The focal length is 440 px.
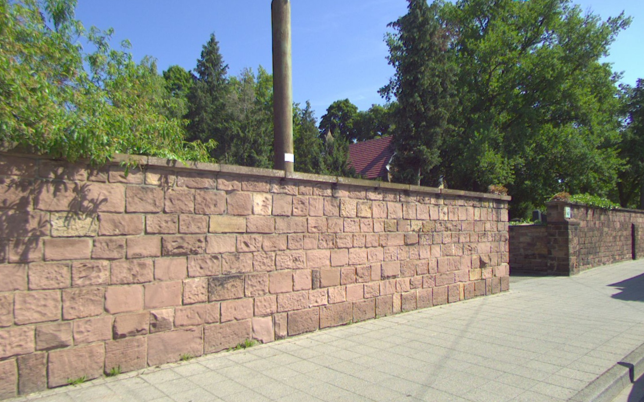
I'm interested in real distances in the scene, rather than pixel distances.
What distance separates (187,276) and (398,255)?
142 inches

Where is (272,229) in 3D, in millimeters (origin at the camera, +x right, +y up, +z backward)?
(-589, -318, -5145)

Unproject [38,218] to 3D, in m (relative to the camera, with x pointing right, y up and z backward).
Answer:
(-2.31, -0.13, -3.44)

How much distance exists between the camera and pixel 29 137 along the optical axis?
10.8 ft

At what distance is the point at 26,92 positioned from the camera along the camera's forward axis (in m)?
3.02

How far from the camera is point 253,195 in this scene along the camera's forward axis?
4.99 meters

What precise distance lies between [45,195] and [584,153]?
101ft

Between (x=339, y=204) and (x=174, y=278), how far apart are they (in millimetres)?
2544

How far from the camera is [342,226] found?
601 centimetres

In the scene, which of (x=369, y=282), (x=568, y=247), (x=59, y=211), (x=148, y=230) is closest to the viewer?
(x=59, y=211)

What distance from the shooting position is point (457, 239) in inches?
323

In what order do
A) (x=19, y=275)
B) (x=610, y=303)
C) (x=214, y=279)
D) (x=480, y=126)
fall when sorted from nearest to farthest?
(x=19, y=275) → (x=214, y=279) → (x=610, y=303) → (x=480, y=126)

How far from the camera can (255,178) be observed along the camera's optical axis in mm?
5042

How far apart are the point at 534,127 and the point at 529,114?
184 inches

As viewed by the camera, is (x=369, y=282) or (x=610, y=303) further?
(x=610, y=303)

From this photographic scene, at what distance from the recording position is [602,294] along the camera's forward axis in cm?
933

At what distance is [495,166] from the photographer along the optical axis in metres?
26.1

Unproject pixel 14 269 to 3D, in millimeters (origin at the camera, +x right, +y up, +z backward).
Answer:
(-2438, -520, -3322)

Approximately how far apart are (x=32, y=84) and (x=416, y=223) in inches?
217

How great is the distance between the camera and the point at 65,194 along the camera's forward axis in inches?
142

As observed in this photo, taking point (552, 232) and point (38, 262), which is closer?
point (38, 262)

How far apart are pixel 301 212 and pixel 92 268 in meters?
2.55

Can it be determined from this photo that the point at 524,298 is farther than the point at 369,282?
Yes
